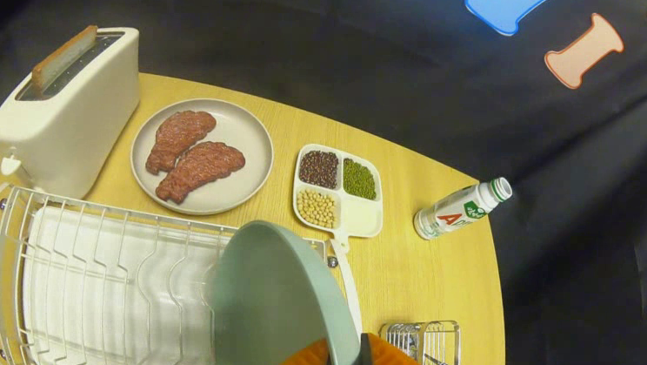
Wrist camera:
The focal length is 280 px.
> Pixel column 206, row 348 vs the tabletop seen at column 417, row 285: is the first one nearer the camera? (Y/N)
Y.
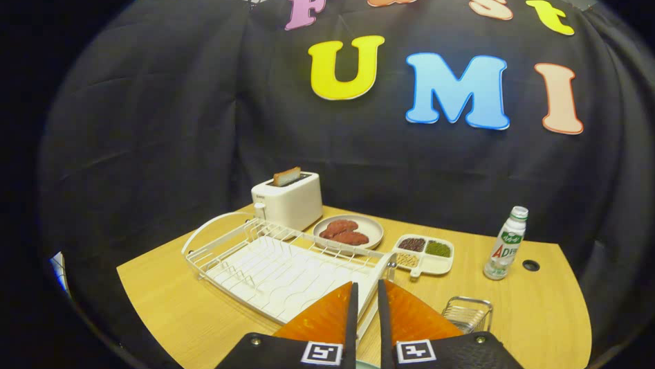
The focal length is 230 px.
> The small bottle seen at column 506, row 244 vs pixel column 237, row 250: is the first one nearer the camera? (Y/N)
Y.
